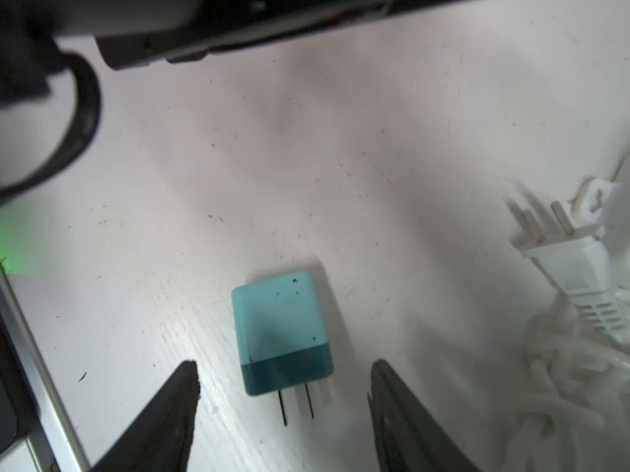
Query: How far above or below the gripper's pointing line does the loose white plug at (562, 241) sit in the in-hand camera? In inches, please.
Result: up 0.5 inches
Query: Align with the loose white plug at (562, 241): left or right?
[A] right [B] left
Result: A
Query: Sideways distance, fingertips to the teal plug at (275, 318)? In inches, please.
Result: left 0.1 inches
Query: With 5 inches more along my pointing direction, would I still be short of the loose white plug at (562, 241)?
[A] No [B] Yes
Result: A
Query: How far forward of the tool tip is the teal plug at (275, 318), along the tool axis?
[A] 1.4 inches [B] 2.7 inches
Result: A
